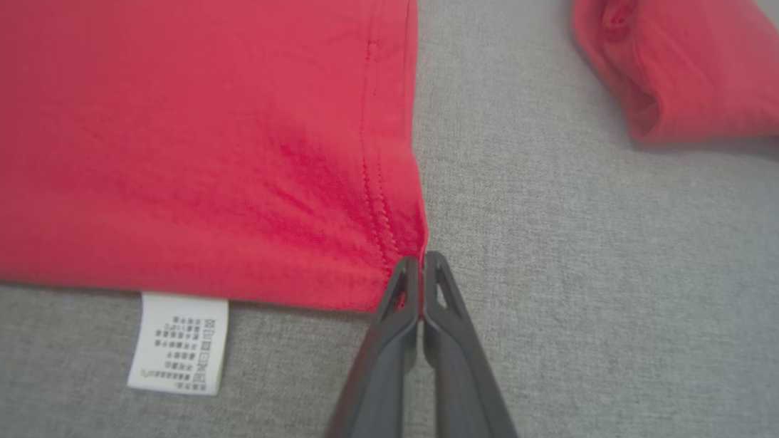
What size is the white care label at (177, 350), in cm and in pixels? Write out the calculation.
Physical span: about 2.7 cm
Opposite edges: (172, 393), (184, 296)
Span in the image = sqrt((184 - 172)^2 + (393 - 296)^2) = 98 px
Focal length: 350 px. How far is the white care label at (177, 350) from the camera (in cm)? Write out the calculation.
Depth = focal length * physical span / span in the image = 350 * 2.7 / 98 = 9.6 cm
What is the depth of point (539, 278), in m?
0.123
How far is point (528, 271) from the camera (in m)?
0.124
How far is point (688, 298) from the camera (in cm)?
12.7
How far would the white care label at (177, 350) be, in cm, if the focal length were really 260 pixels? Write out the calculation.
Depth = focal length * physical span / span in the image = 260 * 2.7 / 98 = 7.2 cm
